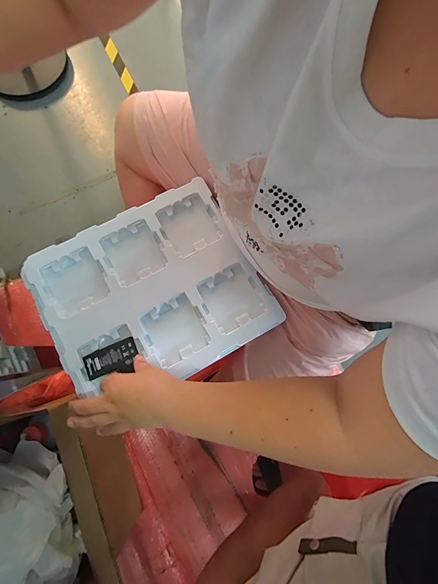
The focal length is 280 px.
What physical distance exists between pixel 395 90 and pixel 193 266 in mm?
329

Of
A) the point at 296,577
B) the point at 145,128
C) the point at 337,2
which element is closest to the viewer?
the point at 337,2

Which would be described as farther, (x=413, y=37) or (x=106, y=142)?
(x=106, y=142)

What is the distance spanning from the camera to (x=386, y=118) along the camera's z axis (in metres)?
0.150

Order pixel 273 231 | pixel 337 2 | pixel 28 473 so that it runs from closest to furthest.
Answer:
pixel 337 2 → pixel 273 231 → pixel 28 473

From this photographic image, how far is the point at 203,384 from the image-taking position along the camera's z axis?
30.0cm

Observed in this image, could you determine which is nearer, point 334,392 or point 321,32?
point 321,32

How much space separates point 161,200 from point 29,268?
23.0 centimetres

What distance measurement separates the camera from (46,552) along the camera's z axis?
1.692 feet

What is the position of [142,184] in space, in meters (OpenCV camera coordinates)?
(-0.155, -0.219, 0.563)

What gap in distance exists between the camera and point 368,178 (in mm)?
159

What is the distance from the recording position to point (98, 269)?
44.2 cm

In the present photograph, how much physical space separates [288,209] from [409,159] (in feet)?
0.272

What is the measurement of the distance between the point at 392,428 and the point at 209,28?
28.1 cm

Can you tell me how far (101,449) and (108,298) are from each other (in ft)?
1.445

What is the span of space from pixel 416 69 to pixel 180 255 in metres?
0.350

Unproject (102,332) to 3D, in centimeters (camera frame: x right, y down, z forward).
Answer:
(-17.4, 6.0, 41.5)

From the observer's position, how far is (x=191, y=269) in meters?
0.436

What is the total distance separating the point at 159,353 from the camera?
1.376 feet

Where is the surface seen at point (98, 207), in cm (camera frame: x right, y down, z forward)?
(-44.9, -31.6, 103.2)

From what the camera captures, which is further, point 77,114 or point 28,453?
point 77,114

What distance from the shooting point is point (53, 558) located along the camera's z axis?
518 mm

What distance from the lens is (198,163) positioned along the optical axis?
47.9cm
